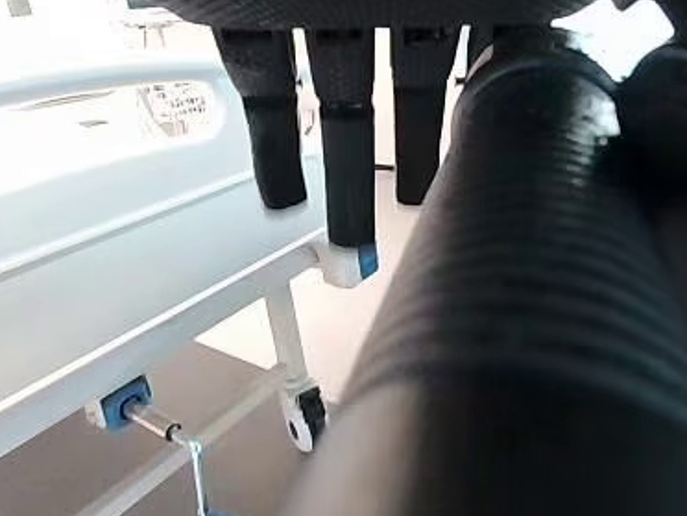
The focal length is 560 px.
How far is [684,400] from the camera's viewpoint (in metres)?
0.047

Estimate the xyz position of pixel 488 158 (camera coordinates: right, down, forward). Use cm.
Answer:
(2.1, -1.4, 7.8)

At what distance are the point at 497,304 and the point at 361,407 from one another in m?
0.016

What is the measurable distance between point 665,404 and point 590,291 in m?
0.013

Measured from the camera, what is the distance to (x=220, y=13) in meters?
0.078

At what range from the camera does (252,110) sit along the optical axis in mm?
129

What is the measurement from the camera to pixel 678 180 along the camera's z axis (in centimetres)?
6.2

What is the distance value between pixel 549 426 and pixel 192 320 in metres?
0.560

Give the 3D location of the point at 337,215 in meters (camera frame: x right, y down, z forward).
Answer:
(-0.001, -0.011, 0.138)

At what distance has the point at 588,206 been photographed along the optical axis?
2.61 inches

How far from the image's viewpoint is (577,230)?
0.205ft

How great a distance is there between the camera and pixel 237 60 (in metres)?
0.114

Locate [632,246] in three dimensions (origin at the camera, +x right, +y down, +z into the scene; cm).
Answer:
(3.4, -0.1, 6.3)

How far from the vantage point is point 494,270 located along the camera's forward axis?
0.058 m

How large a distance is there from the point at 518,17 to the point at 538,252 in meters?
0.032

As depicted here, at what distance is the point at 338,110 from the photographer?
125 mm
